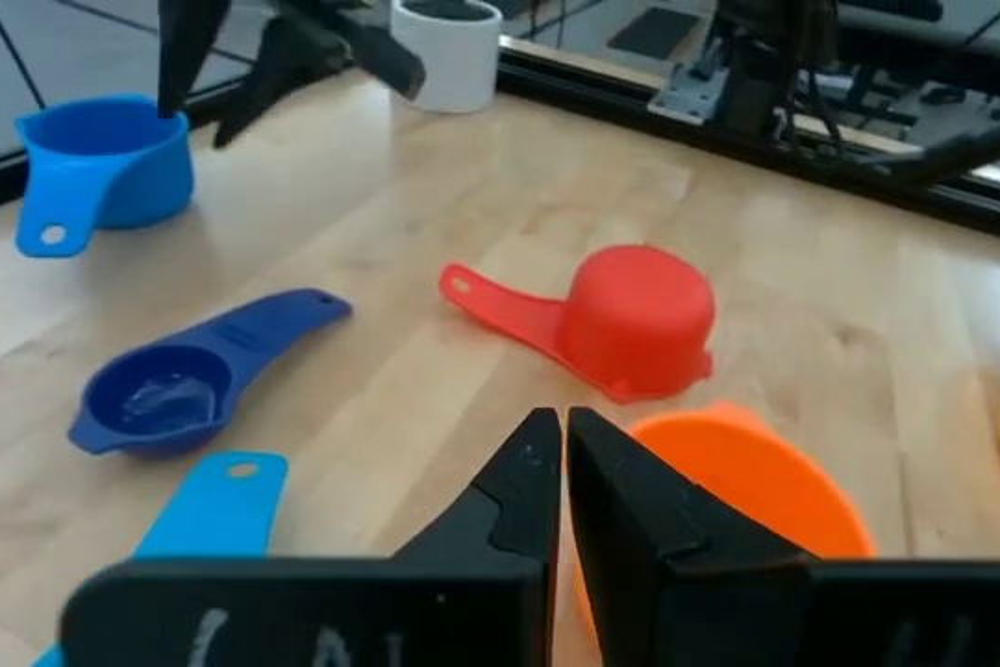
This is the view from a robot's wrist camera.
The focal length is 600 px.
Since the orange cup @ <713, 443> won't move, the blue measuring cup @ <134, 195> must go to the right in the image to meet it.
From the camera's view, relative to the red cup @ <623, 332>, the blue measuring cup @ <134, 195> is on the left.
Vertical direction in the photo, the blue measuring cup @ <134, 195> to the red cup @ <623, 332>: down.
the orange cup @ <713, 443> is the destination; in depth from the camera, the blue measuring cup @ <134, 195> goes closer
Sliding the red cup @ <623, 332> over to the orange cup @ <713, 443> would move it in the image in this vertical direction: down.
